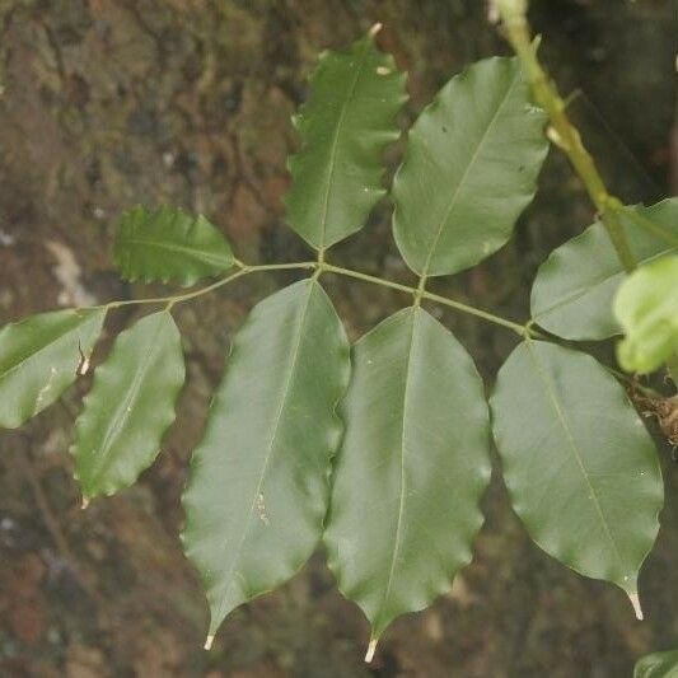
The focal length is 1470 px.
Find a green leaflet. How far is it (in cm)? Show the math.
Position in the image: (267, 450)
Endpoints: (209, 644), (311, 280)
Size in pixels = sqrt((311 - 209)**2 + (644 - 280)**2) = 378 px
Real size ~ 9.3 cm
Distance from the camera = focal length * real size / size in pixels = 1470 * 9.3 / 378 = 36.2 cm
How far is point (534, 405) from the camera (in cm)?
36.1
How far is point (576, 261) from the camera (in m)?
0.369
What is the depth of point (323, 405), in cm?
36.3
